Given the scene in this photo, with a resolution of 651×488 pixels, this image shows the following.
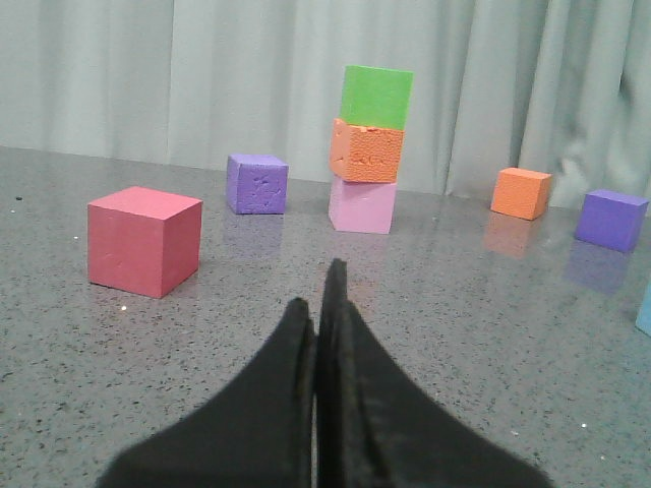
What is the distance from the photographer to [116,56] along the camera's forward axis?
73.5cm

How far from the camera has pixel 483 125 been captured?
765 millimetres

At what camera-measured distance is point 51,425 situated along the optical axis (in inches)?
9.20

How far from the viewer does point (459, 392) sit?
29.5cm

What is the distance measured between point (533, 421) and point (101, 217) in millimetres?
305

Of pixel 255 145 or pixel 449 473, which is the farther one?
pixel 255 145

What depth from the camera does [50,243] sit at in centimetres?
43.6

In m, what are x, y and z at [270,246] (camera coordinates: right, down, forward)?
(-0.055, 0.025, 0.490)

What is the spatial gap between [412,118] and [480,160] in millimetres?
126

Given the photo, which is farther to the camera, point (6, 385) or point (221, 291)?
point (221, 291)

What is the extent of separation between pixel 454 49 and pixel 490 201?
0.240 meters

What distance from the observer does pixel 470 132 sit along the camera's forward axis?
0.767 metres

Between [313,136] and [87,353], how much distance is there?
541 mm

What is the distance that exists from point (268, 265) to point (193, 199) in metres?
0.090

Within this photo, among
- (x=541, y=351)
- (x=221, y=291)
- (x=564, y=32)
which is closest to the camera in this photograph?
(x=541, y=351)

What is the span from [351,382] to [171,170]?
71.9cm

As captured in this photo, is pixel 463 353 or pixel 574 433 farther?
pixel 463 353

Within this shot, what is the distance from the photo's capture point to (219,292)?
1.254 ft

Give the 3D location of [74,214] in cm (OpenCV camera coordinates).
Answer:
(-25.8, -0.8, 51.5)

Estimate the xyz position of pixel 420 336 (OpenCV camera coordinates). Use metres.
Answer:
(0.067, 0.081, 0.352)

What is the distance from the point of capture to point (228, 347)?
31.2cm

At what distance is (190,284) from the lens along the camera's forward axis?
39.0 cm

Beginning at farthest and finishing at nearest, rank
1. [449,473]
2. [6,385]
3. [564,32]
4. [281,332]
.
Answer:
[564,32] > [6,385] > [281,332] > [449,473]
